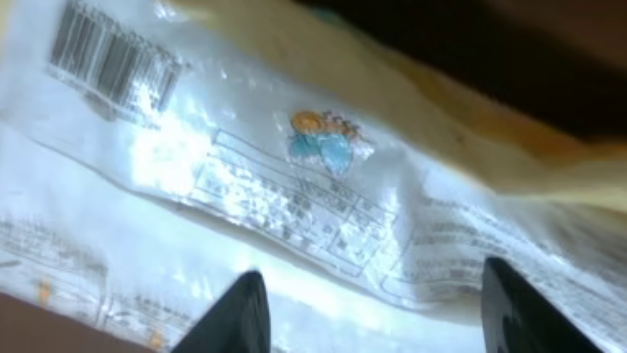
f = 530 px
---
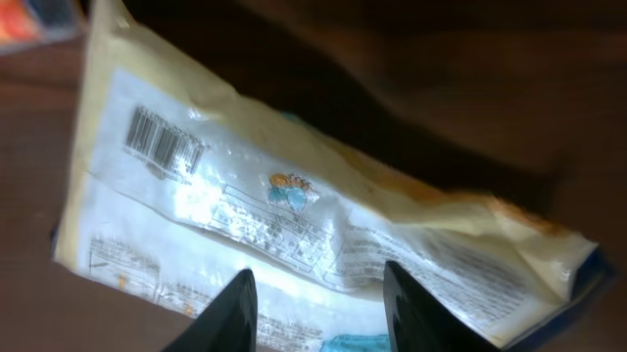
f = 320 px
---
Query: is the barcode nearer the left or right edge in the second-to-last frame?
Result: left
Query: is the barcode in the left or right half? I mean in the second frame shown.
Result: left
